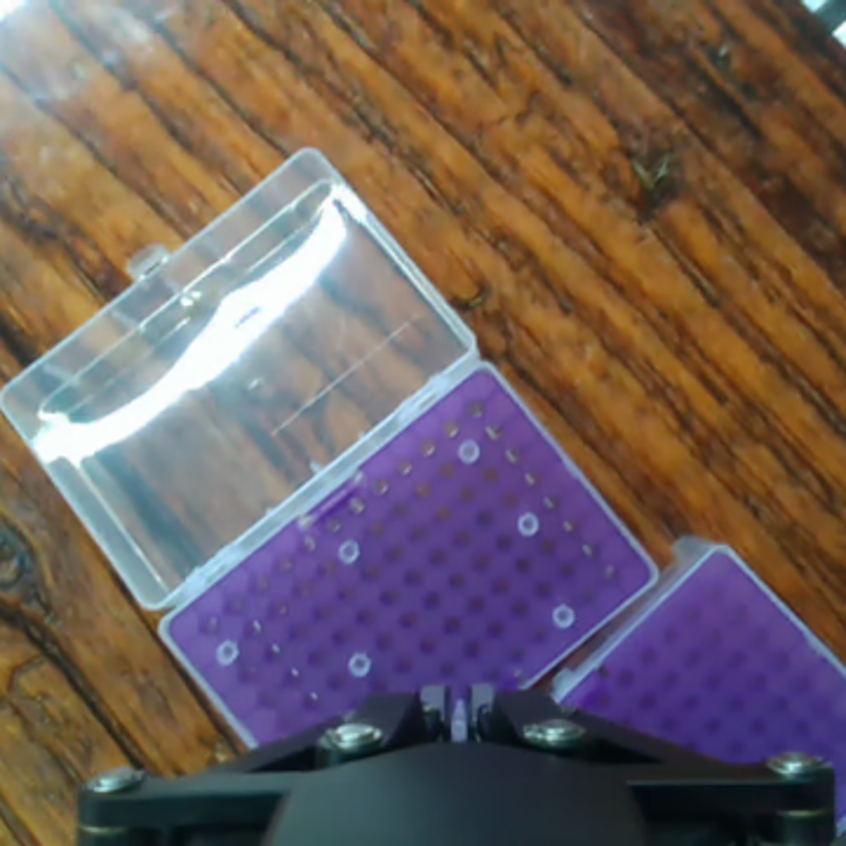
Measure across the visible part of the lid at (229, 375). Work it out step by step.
Real size: about 13.2 cm
Opposite edges: (69, 498), (398, 247)
Apparent size = sqrt((398 - 69)^2 + (498 - 247)^2) = 414 px
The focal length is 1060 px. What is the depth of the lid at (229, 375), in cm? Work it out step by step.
Depth = focal length * real size / apparent size = 1060 * 13.2 / 414 = 33.8 cm
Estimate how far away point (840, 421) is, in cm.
35.4
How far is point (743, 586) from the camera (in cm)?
30.7
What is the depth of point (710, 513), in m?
0.353
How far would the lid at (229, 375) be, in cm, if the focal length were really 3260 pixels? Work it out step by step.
Depth = focal length * real size / apparent size = 3260 * 13.2 / 414 = 103.9 cm
